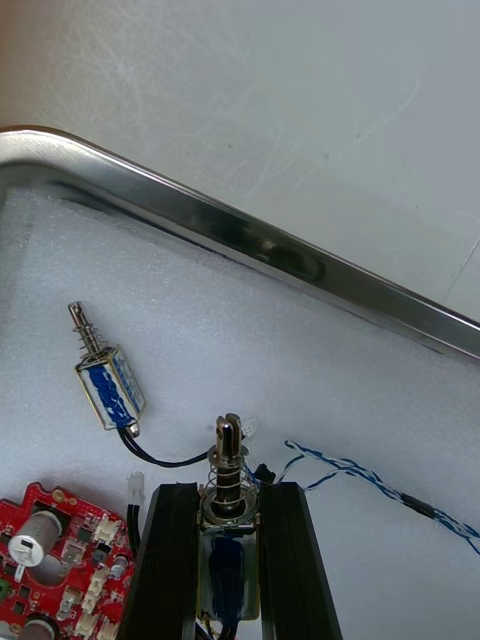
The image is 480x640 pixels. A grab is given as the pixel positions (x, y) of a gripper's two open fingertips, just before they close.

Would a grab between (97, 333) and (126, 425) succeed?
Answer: No

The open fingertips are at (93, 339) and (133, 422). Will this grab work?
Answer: No

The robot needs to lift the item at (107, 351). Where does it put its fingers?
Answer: [[70, 399], [157, 364]]

